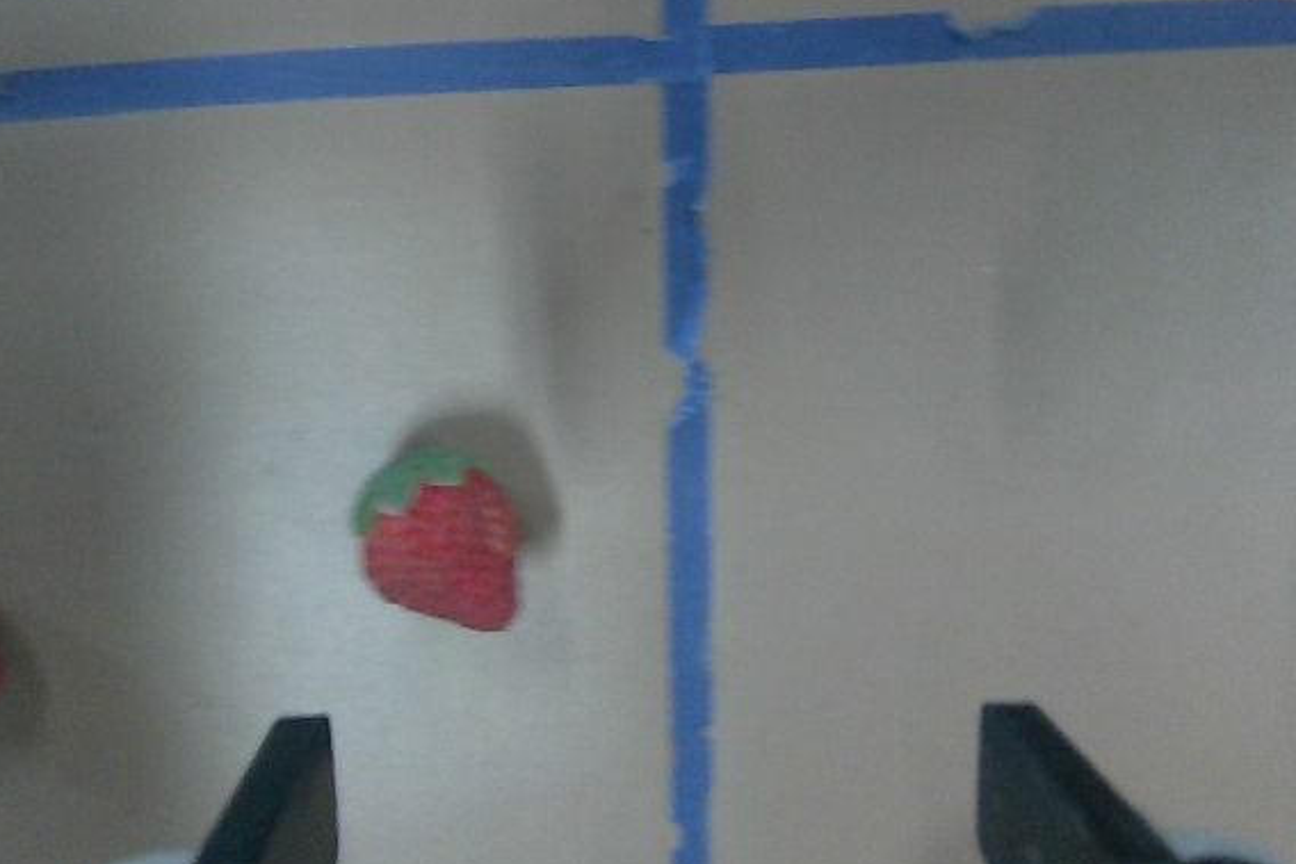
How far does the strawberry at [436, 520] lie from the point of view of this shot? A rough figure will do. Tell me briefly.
About 0.20 m from the camera.
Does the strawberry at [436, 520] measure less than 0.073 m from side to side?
Yes.
